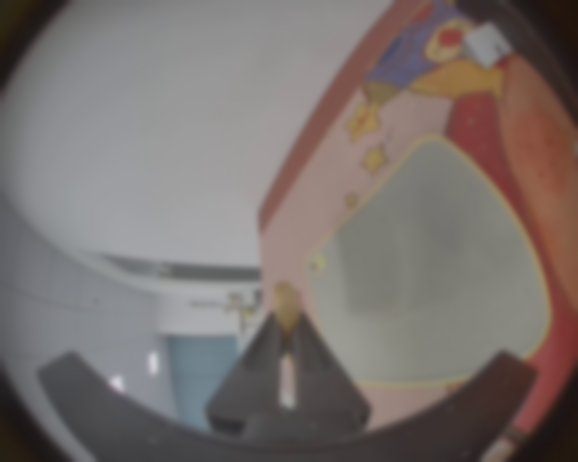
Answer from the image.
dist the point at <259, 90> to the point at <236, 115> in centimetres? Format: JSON {"value_cm": 7.1}
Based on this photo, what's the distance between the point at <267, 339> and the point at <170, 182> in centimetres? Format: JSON {"value_cm": 50.6}
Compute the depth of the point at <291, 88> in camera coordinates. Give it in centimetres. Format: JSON {"value_cm": 23.8}
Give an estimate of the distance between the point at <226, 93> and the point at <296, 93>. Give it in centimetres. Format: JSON {"value_cm": 14.1}
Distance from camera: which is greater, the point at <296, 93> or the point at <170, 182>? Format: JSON {"value": "point at <170, 182>"}
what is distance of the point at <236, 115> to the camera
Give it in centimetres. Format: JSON {"value_cm": 27.5}
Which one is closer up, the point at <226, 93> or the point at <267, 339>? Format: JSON {"value": "point at <267, 339>"}
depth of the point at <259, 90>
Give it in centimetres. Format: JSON {"value_cm": 23.8}
